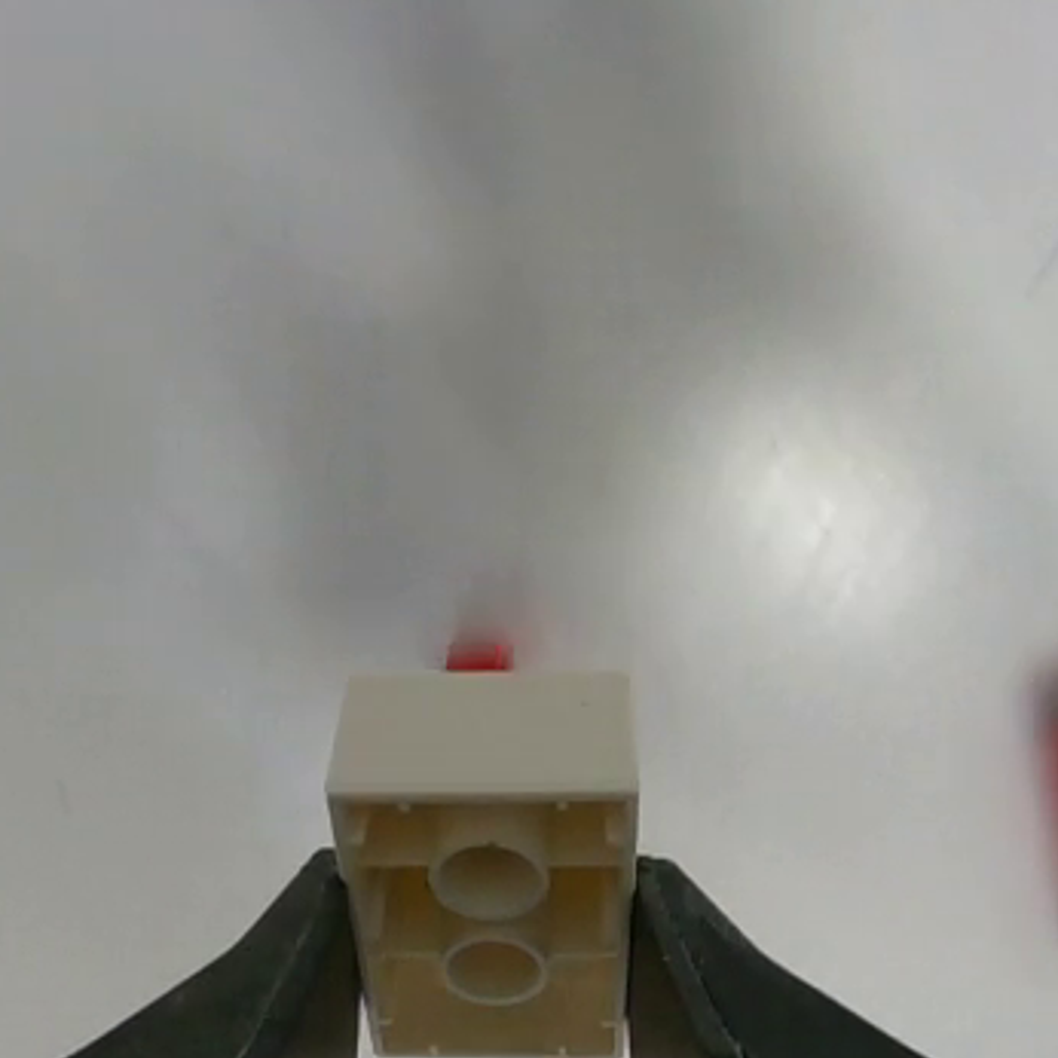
Operator: Where along the depth axis is the white lego brick, counting from the camera? I need it in cm. A rough figure will do. Reply in plain English.
Robot: Looks like 12 cm.
Operator: Determine the physical width of the white lego brick. I need it in cm. A rough figure will do. Reply in plain English.
Robot: The white lego brick: about 3 cm.
